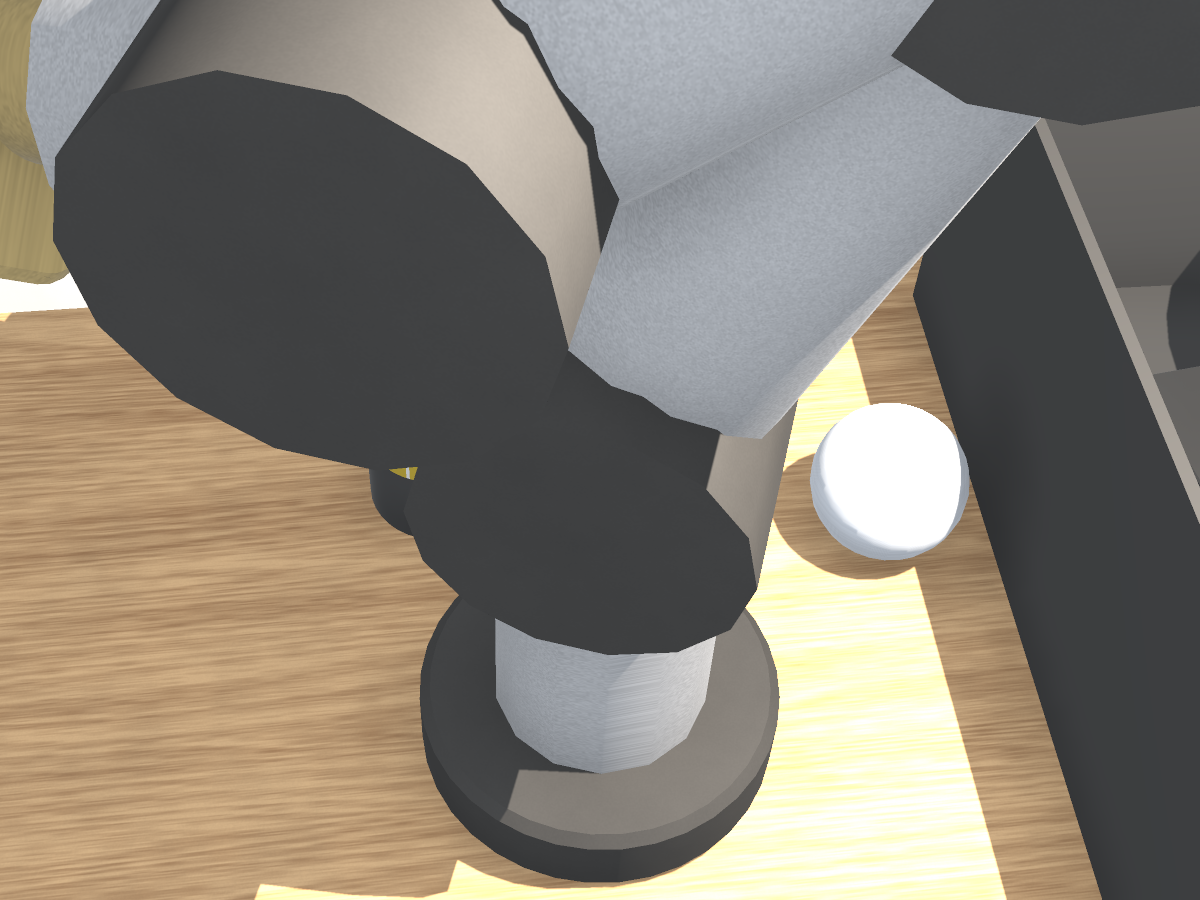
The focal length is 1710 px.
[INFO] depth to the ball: 69.4 centimeters
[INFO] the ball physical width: 6.5 centimeters
